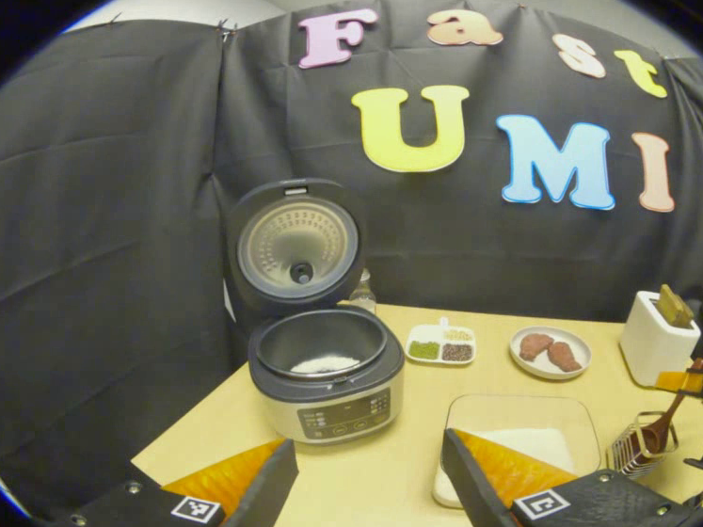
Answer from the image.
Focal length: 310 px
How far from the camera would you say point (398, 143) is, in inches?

Depth: 32.2 in.

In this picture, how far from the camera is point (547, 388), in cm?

It's about 46.4 cm away.

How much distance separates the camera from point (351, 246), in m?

0.554 m from the camera.

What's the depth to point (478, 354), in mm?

It's roughly 625 mm from the lens.

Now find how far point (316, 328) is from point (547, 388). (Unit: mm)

Around 497 mm, point to point.

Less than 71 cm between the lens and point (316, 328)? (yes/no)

yes

